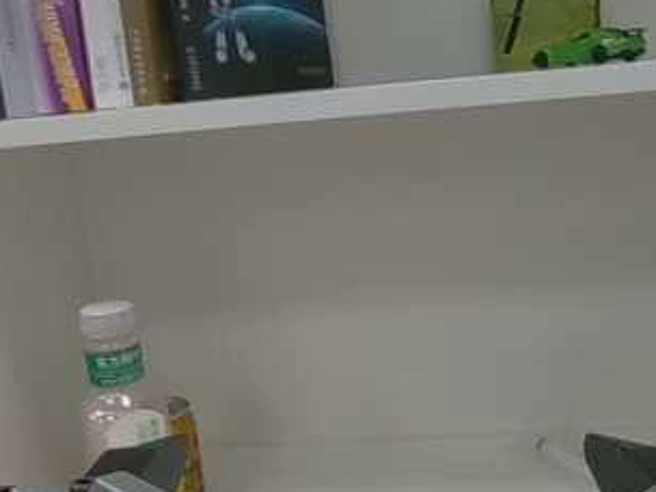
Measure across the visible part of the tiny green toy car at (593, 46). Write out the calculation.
Real size: about 7.7 cm
Edges: (535, 52), (647, 41)
Size in pixels = sqrt((647 - 535)^2 + (52 - 41)^2) = 113 px
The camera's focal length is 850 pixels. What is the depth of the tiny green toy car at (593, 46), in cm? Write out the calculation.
Distance = focal length * real size / size in pixels = 850 * 7.7 / 113 = 57.9 cm
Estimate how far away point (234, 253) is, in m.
0.818
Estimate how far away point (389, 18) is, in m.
0.753
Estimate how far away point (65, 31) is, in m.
0.614
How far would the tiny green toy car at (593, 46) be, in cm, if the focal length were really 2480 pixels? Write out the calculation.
Distance = focal length * real size / size in pixels = 2480 * 7.7 / 113 = 169.0 cm
